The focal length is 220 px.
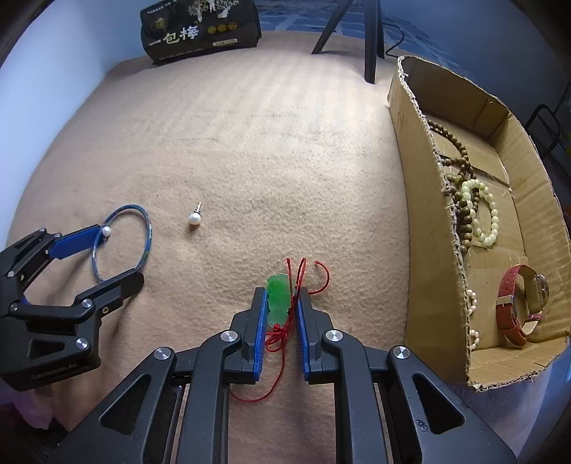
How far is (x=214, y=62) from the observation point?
264 millimetres

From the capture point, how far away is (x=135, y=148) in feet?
0.622

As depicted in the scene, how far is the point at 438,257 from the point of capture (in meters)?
0.081

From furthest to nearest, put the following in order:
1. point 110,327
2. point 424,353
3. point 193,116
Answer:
1. point 193,116
2. point 110,327
3. point 424,353

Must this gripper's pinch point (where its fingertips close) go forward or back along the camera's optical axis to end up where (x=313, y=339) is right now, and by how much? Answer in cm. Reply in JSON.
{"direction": "back", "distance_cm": 5.2}

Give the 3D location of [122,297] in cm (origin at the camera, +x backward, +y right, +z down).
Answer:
(-10.9, -10.1, 3.8)

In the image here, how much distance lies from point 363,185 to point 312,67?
21.2 cm

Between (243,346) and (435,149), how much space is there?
0.402 feet

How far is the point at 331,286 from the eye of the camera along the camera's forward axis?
0.125 m

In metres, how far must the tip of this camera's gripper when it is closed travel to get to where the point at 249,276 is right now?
0.024

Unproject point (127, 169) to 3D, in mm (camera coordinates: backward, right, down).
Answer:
(-177, -158, -69)

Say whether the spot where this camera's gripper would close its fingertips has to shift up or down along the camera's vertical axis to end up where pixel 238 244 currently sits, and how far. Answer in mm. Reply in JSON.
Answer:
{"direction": "up", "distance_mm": 32}

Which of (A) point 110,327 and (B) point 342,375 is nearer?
(B) point 342,375

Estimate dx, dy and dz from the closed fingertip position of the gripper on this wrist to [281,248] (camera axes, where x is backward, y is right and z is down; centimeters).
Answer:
(-0.6, -0.1, -3.0)

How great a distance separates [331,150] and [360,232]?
7.3 cm

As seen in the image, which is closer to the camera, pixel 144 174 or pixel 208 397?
pixel 208 397

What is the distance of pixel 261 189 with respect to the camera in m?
0.153

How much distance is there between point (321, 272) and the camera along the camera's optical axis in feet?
0.420

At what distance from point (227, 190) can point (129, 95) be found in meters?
0.338

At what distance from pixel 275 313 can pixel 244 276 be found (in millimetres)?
29

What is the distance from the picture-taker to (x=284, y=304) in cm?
12.2

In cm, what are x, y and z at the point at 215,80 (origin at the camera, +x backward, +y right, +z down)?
(-23.2, -8.9, -21.2)

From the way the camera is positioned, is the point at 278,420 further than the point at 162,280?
No

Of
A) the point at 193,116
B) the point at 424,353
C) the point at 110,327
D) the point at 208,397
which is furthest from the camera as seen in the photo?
the point at 193,116

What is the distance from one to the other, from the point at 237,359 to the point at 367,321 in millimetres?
81

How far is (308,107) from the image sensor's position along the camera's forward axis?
0.190 meters

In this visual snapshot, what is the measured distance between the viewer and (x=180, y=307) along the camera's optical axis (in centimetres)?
12.4
